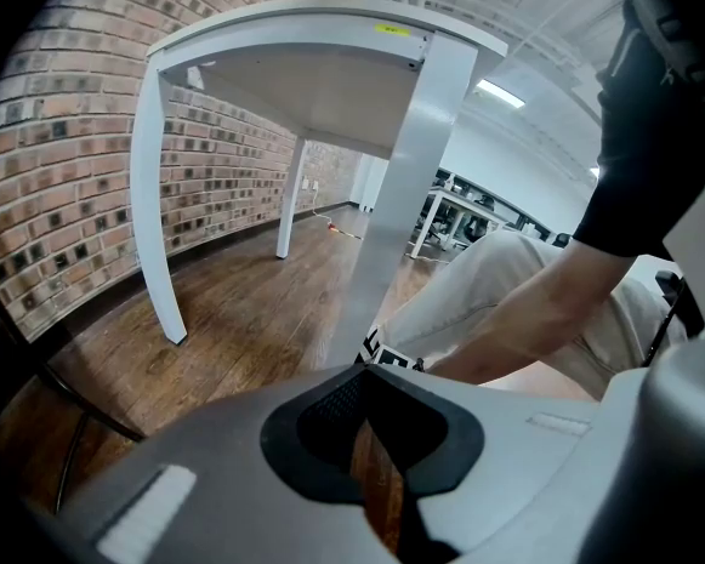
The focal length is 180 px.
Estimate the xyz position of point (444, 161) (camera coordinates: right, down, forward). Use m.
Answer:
(1.693, -2.229, 2.778)

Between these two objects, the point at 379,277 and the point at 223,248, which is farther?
the point at 223,248

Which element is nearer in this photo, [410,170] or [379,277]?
[410,170]

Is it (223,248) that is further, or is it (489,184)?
(489,184)

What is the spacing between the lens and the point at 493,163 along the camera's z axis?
2537 mm

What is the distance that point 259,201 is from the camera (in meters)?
1.107

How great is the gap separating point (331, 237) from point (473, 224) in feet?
8.749

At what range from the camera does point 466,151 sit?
2.578 meters

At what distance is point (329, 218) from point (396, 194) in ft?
7.116

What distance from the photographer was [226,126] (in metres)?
0.596

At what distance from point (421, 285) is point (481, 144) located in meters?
3.360

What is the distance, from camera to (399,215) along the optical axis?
0.178 m

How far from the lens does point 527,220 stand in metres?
2.856

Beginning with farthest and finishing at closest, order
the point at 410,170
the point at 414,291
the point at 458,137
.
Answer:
the point at 458,137 → the point at 414,291 → the point at 410,170

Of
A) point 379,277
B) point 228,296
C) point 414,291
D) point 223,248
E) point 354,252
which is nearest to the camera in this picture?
point 379,277

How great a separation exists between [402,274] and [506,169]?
3522 millimetres

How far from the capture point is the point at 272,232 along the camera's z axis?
4.456 feet

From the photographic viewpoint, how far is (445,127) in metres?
0.130

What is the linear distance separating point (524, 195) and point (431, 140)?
451.0 centimetres

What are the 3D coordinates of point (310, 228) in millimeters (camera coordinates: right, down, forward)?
(-407, -507, 1688)

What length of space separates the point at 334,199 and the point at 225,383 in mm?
2746

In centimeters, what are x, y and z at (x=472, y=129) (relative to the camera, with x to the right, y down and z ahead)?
(217.8, -280.6, 234.0)

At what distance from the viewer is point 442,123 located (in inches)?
5.04
